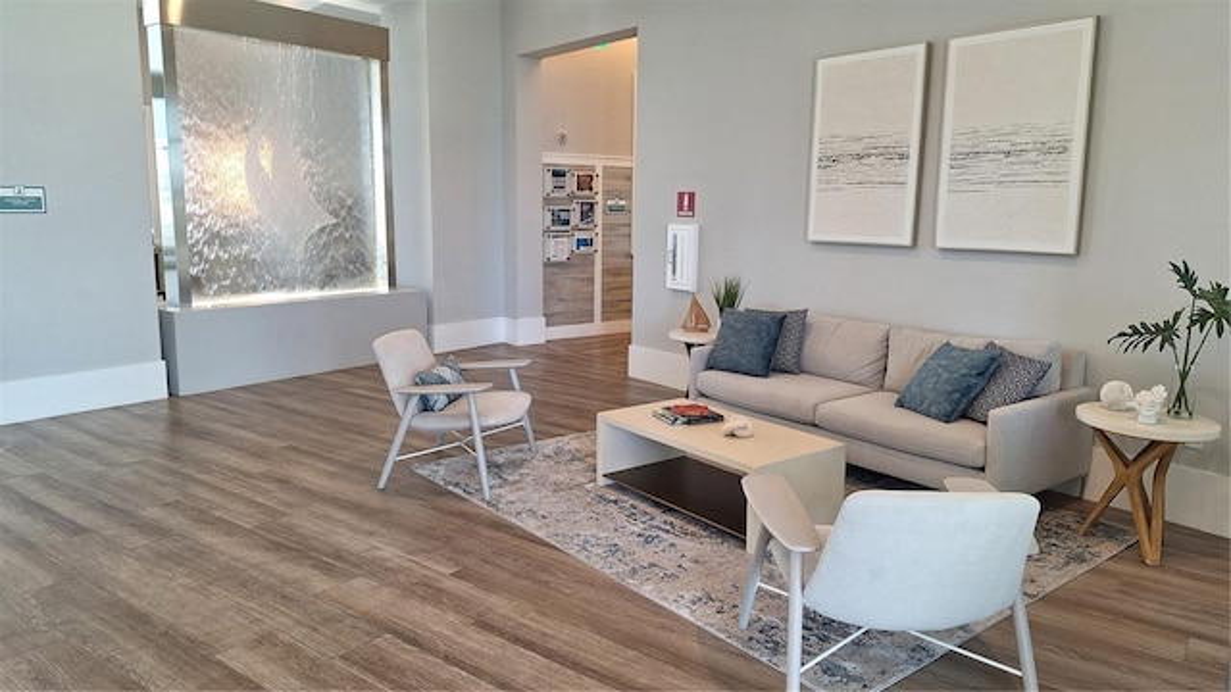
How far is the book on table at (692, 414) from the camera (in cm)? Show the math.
Endpoints: (653, 415), (721, 414)
True size ≈ 33.6 cm
Size in pixels = √((721 − 653)² + (415 − 414)²) = 68 px
Focal length ≈ 830 px
Depth = focal length × true size / size in pixels = 830 × 33.6 / 68 = 410.1 cm
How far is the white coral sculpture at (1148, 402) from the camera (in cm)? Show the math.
Endpoints: (1153, 385), (1153, 424)
True size ≈ 15.9 cm
Size in pixels = 424 − 385 = 39 px
Depth = focal length × true size / size in pixels = 830 × 15.9 / 39 = 338.4 cm
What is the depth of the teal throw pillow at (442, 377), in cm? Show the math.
Endpoints: (439, 362), (439, 411)
True size ≈ 25.3 cm
Size in pixels = 411 − 362 = 49 px
Depth = focal length × true size / size in pixels = 830 × 25.3 / 49 = 428.6 cm
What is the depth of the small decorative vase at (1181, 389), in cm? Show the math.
Endpoints: (1185, 365), (1181, 419)
True size ≈ 22.9 cm
Size in pixels = √((1185 − 1181)² + (419 − 365)²) = 54 px
Depth = focal length × true size / size in pixels = 830 × 22.9 / 54 = 352.0 cm
